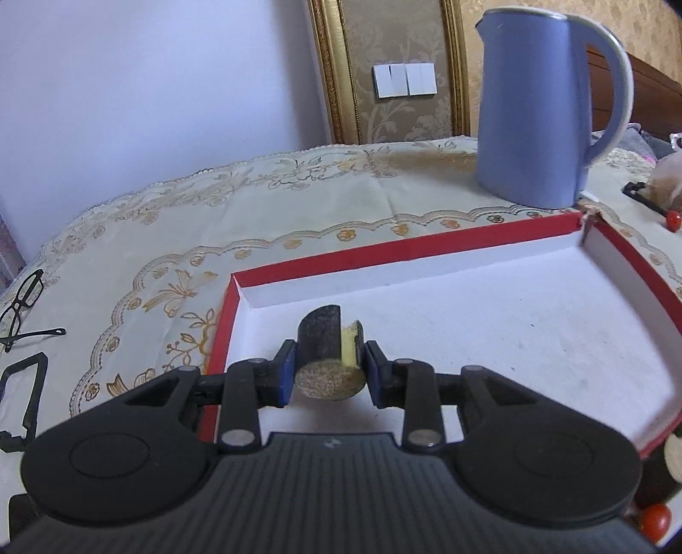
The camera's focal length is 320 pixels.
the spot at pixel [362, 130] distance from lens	0.781 metres
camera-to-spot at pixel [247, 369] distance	0.095 metres
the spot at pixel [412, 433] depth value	0.062 metres
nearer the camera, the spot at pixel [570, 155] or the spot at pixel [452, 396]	the spot at pixel [452, 396]
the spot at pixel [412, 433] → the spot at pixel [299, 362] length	0.077 metres
